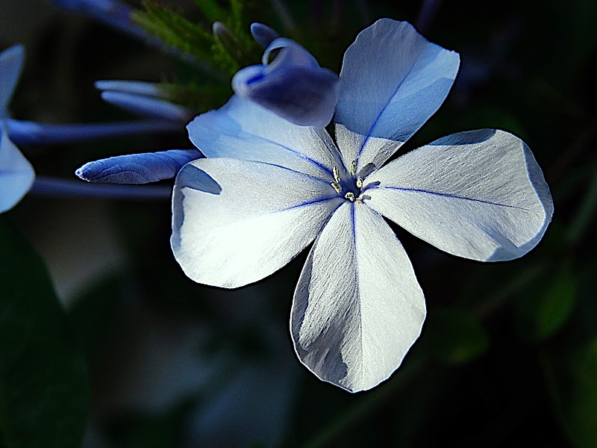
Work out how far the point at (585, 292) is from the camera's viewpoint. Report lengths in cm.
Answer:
11.2
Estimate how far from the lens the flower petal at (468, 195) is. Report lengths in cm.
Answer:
7.4
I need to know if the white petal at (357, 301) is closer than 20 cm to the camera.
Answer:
yes
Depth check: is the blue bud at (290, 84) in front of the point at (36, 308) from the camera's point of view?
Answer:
yes
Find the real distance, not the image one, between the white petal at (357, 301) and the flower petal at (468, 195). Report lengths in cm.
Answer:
1.1
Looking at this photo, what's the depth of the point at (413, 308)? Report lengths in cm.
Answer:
7.4
